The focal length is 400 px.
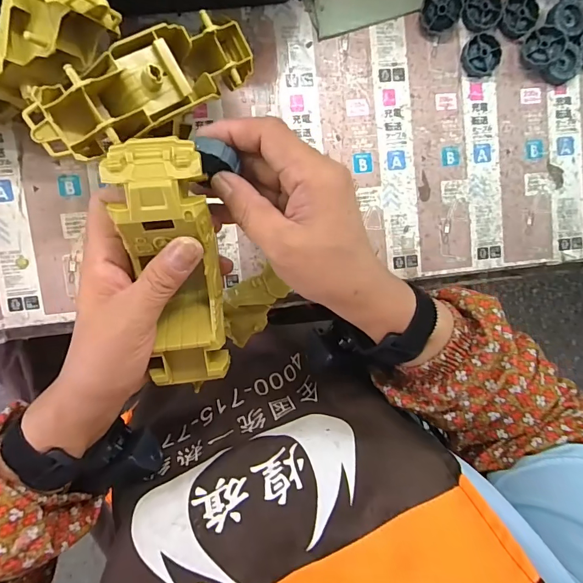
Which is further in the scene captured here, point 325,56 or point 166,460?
point 325,56

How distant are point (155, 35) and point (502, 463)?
1.356 feet

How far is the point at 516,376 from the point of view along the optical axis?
292 mm

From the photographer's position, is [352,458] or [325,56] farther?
[325,56]

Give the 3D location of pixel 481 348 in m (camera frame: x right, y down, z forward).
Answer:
(0.137, 0.041, 0.288)

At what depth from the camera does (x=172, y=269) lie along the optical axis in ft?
0.78

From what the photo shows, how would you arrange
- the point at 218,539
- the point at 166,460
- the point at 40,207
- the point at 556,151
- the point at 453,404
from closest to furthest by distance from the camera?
the point at 218,539 → the point at 453,404 → the point at 166,460 → the point at 40,207 → the point at 556,151

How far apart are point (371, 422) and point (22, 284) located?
0.34 meters

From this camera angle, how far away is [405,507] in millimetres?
244

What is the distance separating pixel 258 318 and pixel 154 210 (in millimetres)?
168

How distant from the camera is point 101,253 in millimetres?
247

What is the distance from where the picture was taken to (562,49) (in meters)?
0.40

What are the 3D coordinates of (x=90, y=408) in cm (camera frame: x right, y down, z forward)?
(-12.6, 7.4, 25.1)

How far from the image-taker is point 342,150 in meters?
0.41

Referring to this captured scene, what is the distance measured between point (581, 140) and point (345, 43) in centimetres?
27.2

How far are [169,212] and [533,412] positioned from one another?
296mm

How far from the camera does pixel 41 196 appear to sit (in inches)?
14.80

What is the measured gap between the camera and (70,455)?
26.2cm

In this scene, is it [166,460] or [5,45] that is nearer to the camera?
[5,45]

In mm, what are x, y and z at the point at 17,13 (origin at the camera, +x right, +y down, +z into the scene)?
(-182, -184, 266)

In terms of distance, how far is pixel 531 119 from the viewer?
423mm

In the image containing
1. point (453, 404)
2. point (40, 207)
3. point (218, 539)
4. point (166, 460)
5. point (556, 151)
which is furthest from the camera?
point (556, 151)
